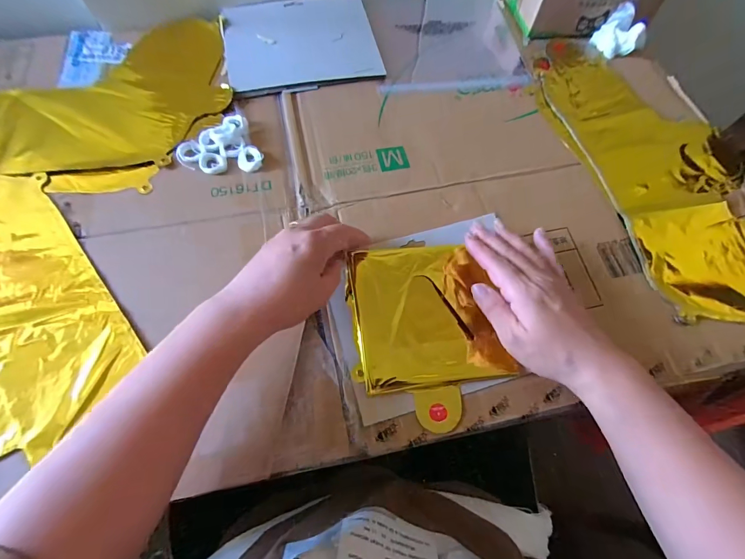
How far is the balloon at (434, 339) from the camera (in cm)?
34.8
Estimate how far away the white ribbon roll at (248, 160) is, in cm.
40.8
